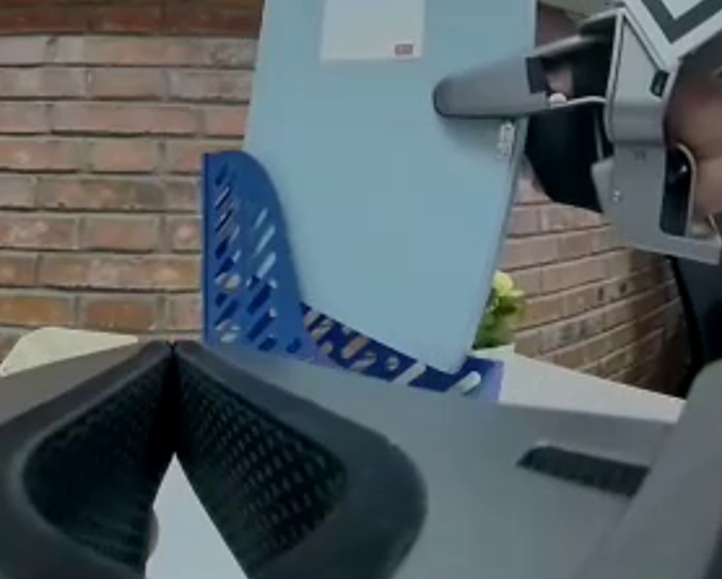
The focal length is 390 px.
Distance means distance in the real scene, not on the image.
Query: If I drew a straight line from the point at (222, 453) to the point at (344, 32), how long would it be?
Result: The point at (222, 453) and the point at (344, 32) sit about 289 mm from each other.
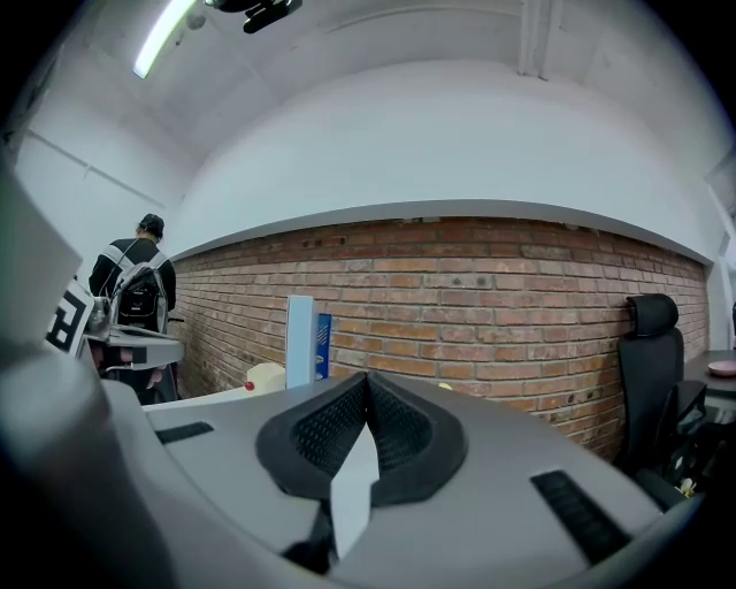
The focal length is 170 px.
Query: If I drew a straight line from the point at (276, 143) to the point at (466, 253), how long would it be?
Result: The point at (276, 143) and the point at (466, 253) sit about 1193 mm from each other.
